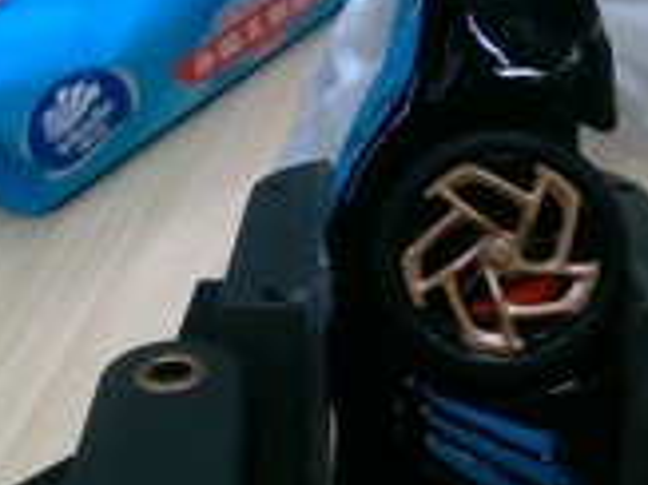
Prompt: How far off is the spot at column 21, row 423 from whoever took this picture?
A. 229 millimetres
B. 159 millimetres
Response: A. 229 millimetres

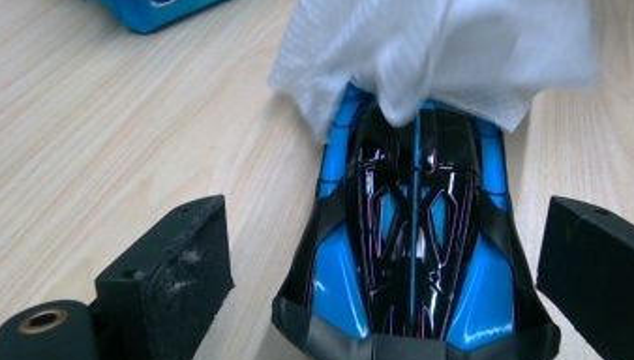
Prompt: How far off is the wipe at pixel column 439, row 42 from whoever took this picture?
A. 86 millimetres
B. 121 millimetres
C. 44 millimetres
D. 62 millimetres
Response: B. 121 millimetres

